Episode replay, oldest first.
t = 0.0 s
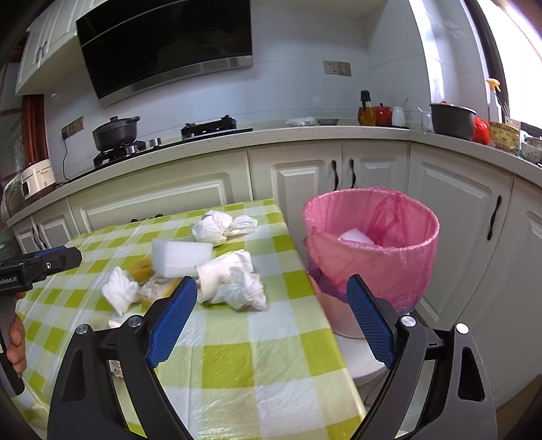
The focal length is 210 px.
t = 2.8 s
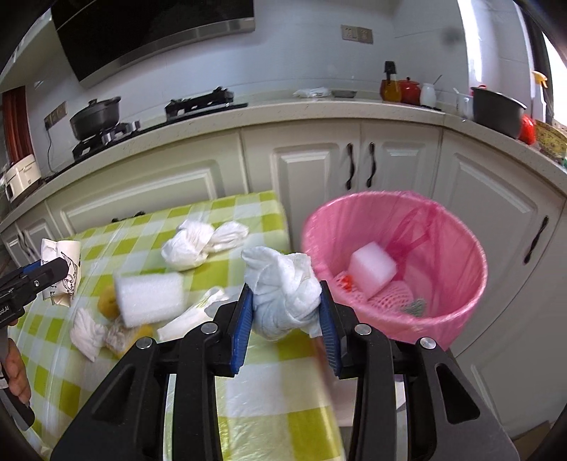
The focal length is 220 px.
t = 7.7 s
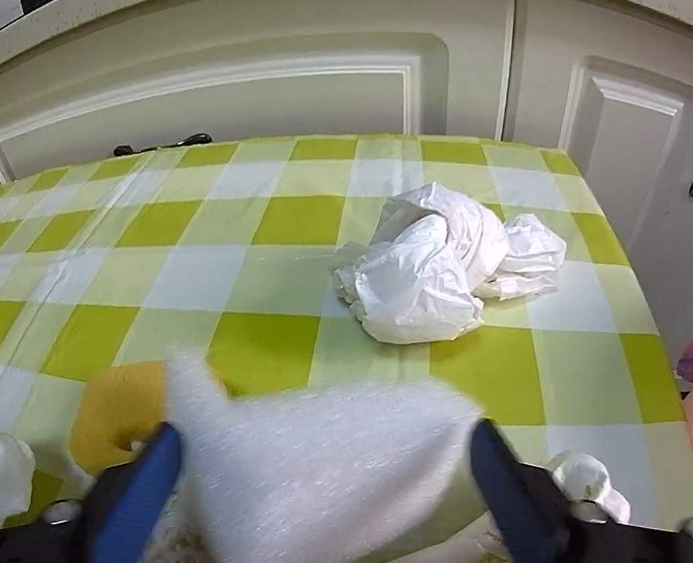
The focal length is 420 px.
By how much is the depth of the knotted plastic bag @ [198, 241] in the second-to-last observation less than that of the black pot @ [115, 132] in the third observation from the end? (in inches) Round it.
13 in

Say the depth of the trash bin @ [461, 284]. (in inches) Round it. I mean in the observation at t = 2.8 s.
9 in

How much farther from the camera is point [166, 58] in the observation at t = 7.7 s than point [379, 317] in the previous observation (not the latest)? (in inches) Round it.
8 in

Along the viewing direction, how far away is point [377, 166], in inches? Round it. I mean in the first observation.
26 in

